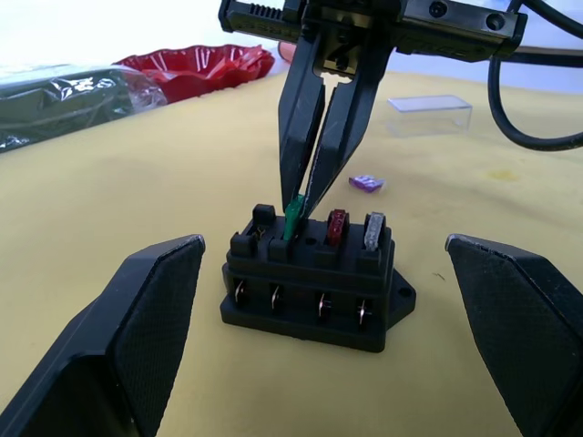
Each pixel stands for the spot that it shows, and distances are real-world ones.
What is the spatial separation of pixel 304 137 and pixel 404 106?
0.729 feet

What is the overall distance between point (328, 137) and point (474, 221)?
4.68 inches

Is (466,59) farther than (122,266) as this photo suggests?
Yes

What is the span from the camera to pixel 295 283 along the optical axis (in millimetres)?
139

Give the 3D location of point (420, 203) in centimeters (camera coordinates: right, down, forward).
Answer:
(8.0, -0.8, 22.4)

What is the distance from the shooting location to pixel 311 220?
0.509ft

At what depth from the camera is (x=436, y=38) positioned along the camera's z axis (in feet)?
0.422

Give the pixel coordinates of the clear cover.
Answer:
[431, 113]

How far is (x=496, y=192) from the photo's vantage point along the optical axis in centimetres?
23.1

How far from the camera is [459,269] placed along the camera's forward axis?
9.7 cm

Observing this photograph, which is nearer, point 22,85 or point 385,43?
point 385,43

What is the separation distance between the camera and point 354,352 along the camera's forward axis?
138mm

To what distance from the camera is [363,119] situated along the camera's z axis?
0.447ft

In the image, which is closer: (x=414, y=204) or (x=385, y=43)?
(x=385, y=43)

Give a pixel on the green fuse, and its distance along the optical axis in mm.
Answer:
(293,216), 147 mm

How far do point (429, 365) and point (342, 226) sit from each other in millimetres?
60

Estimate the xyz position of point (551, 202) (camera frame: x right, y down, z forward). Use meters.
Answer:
(0.160, -0.008, 0.218)

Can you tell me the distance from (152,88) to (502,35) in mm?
423

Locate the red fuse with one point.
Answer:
[337,226]

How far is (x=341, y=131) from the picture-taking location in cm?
13.4
